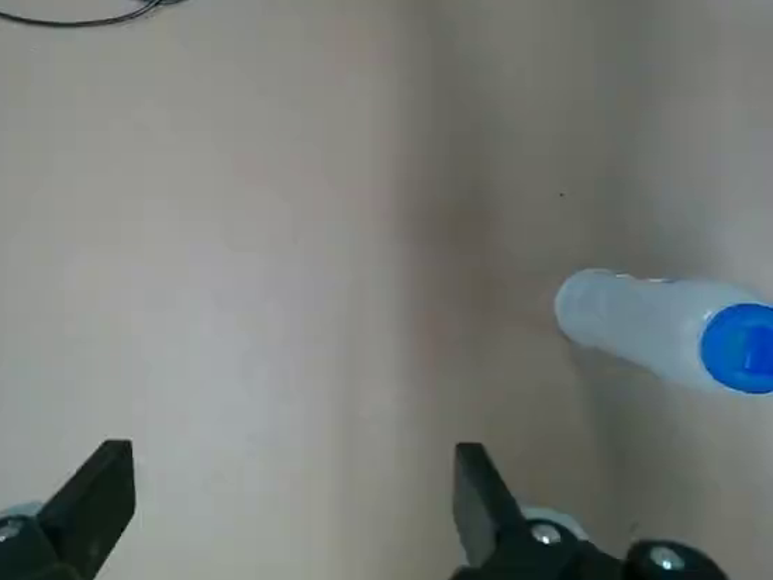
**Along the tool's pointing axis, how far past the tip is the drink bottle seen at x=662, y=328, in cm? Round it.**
28 cm

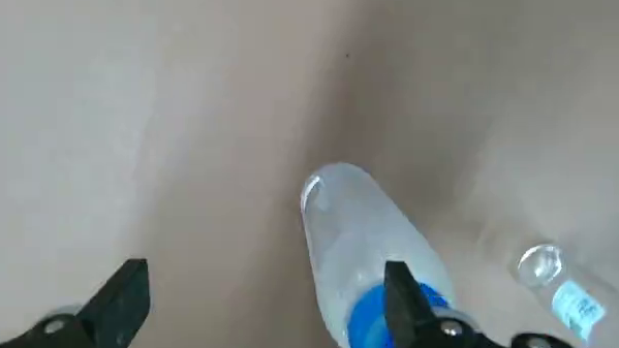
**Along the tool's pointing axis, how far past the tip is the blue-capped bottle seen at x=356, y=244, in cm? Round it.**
8 cm

